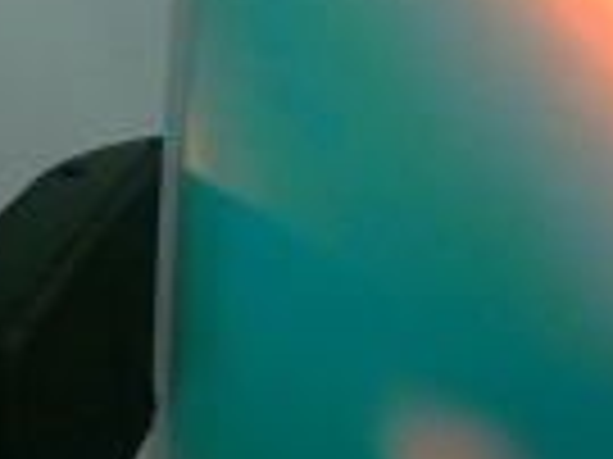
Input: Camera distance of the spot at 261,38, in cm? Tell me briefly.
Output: The spot at 261,38 has a depth from the camera of 8.4 centimeters.
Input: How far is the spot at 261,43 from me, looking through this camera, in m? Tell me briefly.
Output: The camera sees the spot at 261,43 at a depth of 0.084 meters.
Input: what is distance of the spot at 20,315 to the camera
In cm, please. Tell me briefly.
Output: From the viewpoint of this photo, the spot at 20,315 is 6.7 centimeters away.
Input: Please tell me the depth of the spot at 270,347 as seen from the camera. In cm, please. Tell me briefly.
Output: The spot at 270,347 has a depth from the camera of 8.4 centimeters.
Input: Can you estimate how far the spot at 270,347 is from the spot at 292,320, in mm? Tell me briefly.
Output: Measured in 3D, the distance from the spot at 292,320 to the spot at 270,347 is 3 millimeters.
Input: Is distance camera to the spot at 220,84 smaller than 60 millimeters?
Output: no
